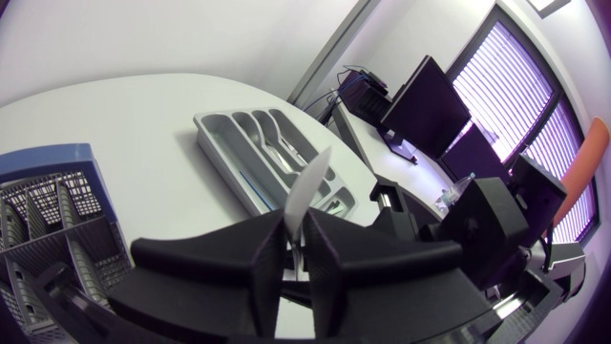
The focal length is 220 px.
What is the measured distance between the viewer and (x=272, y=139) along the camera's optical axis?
0.565 meters

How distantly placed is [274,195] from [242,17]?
586 millimetres

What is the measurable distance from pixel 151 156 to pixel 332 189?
402mm

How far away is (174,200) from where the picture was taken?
1.030ft

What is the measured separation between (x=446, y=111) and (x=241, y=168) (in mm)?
1225

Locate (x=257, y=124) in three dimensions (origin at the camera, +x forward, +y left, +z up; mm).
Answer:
(504, 93, 74)

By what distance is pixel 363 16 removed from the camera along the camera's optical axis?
0.627 metres

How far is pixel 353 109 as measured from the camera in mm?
1202

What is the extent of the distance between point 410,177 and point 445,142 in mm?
465

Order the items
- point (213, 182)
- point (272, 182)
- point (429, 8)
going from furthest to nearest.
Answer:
point (429, 8), point (272, 182), point (213, 182)

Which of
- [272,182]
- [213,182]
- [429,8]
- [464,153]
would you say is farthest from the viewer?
[429,8]

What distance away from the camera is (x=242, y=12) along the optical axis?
58.7cm

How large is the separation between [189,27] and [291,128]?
0.434m

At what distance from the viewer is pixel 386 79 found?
1.846m

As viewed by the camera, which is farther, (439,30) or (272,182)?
(439,30)

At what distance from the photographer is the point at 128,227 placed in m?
0.233

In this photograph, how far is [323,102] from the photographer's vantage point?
1.464 metres

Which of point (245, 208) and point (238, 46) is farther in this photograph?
point (238, 46)

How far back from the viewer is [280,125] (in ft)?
2.039

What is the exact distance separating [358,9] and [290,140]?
535 millimetres

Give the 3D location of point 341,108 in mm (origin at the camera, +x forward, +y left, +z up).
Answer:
(1208, -258, 273)

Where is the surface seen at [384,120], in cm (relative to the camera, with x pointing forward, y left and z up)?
(103.7, -45.0, 18.0)

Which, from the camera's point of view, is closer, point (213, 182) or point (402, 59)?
point (213, 182)
